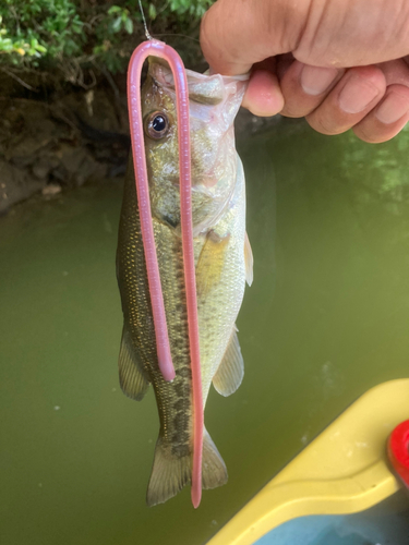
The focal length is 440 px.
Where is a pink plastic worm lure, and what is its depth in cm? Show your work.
Position in the image: (187, 235)
Opposite edges: (151, 43), (196, 504)
Apparent size = √((196 − 151)² + (504 − 43)²) = 463 px
True size ≈ 16.7 cm
Distance from the camera = focal length × true size ÷ apparent size = 440 × 16.7 ÷ 463 = 15.9 cm
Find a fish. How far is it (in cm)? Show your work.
Position in the image: (208, 266)
Opposite edges: (172, 495), (192, 73)
Apparent size = √((192 − 172)² + (495 − 73)²) = 422 px
True size ≈ 20.5 cm
Distance from the camera = focal length × true size ÷ apparent size = 440 × 20.5 ÷ 422 = 21.4 cm
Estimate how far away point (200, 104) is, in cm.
18.5
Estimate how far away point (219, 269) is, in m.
0.215
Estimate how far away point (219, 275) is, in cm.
21.7
